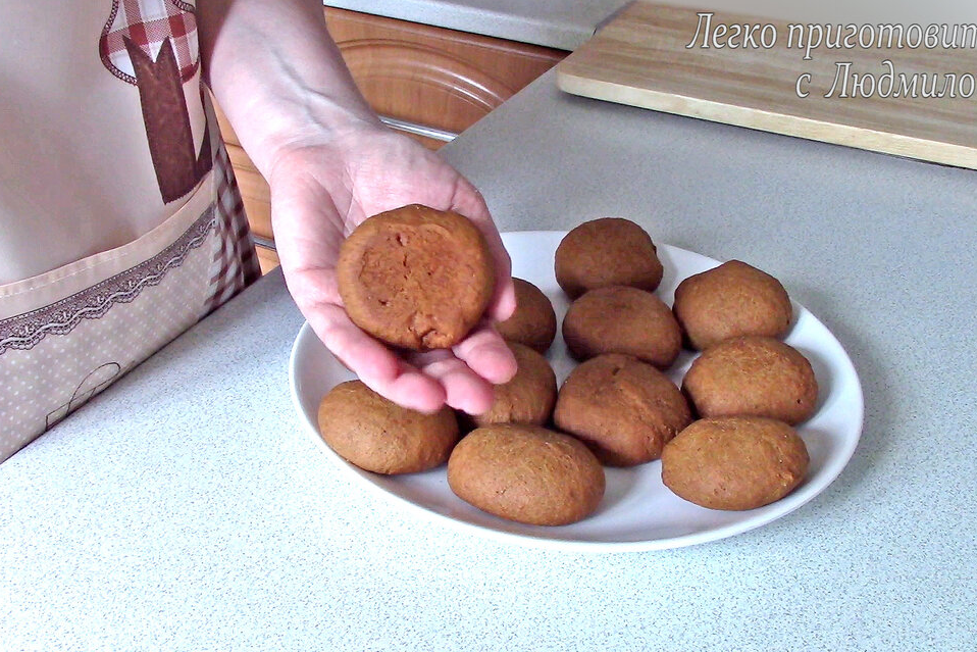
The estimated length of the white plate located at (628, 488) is 24 centimeters.
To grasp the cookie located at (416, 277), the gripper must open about 6 centimeters.
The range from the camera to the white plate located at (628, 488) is 61 centimeters.
